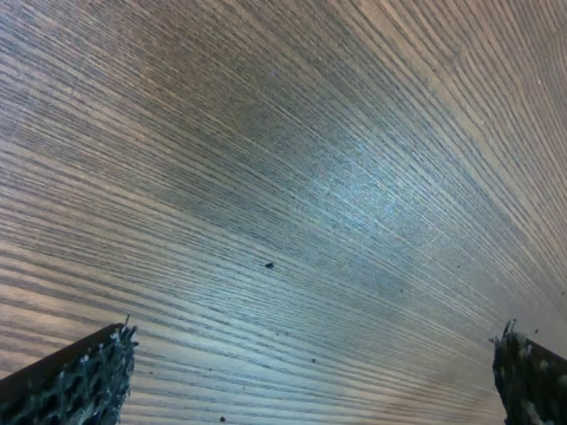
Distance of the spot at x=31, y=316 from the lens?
approx. 0.142 metres
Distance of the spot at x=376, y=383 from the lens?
approx. 0.259 metres
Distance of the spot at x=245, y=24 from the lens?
approx. 0.114 metres
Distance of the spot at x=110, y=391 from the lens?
approx. 0.090 metres
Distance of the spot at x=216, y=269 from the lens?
approx. 0.158 metres
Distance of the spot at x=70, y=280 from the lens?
approx. 0.139 metres
